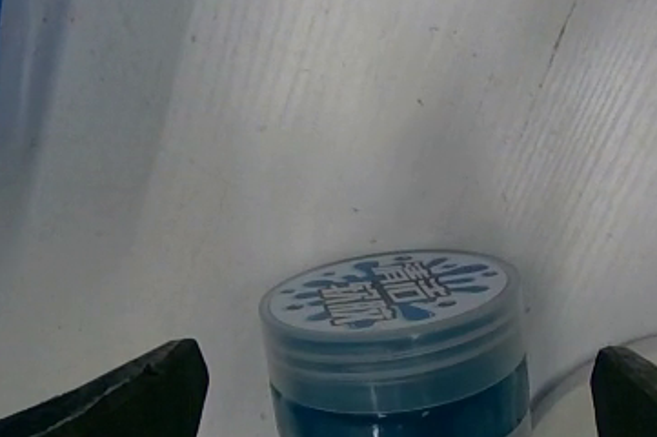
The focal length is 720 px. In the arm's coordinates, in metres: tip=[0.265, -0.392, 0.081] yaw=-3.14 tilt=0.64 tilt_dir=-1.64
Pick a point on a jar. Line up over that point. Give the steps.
Jar: at (401, 419)
Going straight down, the gripper lands at: (395, 360)
Error right in the image ≈ 0.001 m
Error up in the image ≈ -0.012 m
Image right, in the arm's axes = (cos(yaw), sin(yaw)) = (cos(-3.14), sin(-3.14)) = (-1.000, -0.002)
Image up, in the arm's axes = (-sin(yaw), cos(yaw)) = (0.002, -1.000)
Move = error right × image right + error up × image up = 0.001 × (-1.000, -0.002) + (-0.012) × (0.002, -1.000) = (-0.001, 0.012) m
Goal = tip + move = (0.265, -0.392) + (-0.001, 0.012) = (0.264, -0.380) m
Length of the move = √((-0.001)² + 0.012²) = 0.012 m
Lined up to begin with (within 0.02 m)? 0.012 < 0.02, so yes
